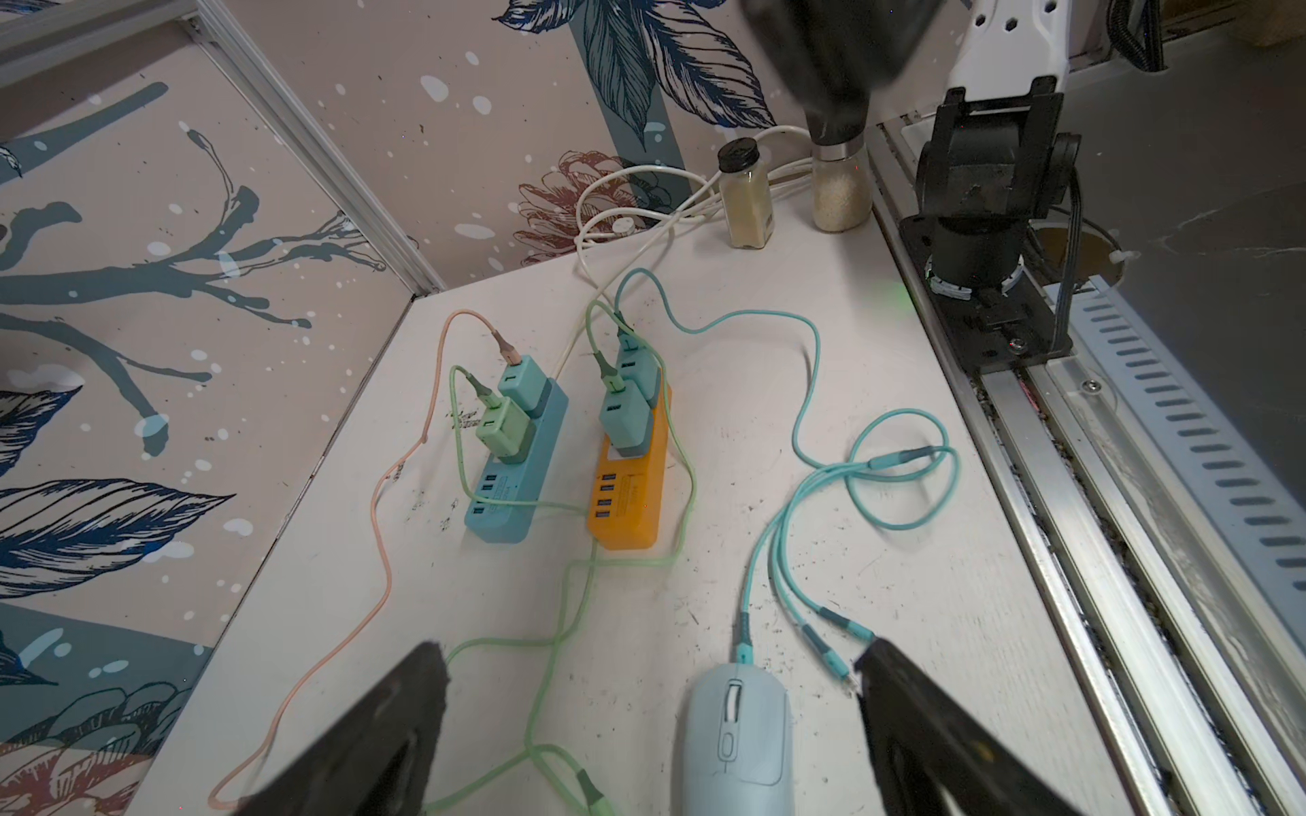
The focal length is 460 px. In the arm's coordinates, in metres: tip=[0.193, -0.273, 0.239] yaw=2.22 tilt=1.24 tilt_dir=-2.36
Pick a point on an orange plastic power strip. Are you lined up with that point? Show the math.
Orange plastic power strip: at (623, 500)
Going straight down, the gripper lands at: (798, 776)
Error right in the picture ≈ -0.095 m
Error up in the picture ≈ 0.165 m
Picture right, in the arm's axes = (cos(yaw), sin(yaw)) = (cos(2.22), sin(2.22)) = (-0.605, 0.797)
Picture up, in the arm's axes = (-sin(yaw), cos(yaw)) = (-0.797, -0.605)
Move = error right × picture right + error up × picture up = -0.095 × (-0.605, 0.797) + 0.165 × (-0.797, -0.605) = (-0.074, -0.176) m
Target = tip + move = (0.193, -0.273) + (-0.074, -0.176) = (0.119, -0.449) m
Length of the move = √((-0.074)² + (-0.176)²) = 0.191 m
Lined up (within 0.02 m)? 0.191 ≥ 0.02, so no
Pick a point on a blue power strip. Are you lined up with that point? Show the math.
Blue power strip: at (500, 522)
Going straight down, the gripper lands at: (798, 776)
Error right in the picture ≈ -0.210 m
Error up in the picture ≈ 0.170 m
Picture right, in the arm's axes = (cos(yaw), sin(yaw)) = (cos(2.22), sin(2.22)) = (-0.605, 0.797)
Picture up, in the arm's axes = (-sin(yaw), cos(yaw)) = (-0.797, -0.605)
Move = error right × picture right + error up × picture up = -0.210 × (-0.605, 0.797) + 0.170 × (-0.797, -0.605) = (-0.008, -0.270) m
Target = tip + move = (0.193, -0.273) + (-0.008, -0.270) = (0.185, -0.543) m
Length of the move = √((-0.008)² + (-0.270)²) = 0.270 m
Lined up (within 0.02 m)? 0.270 ≥ 0.02, so no
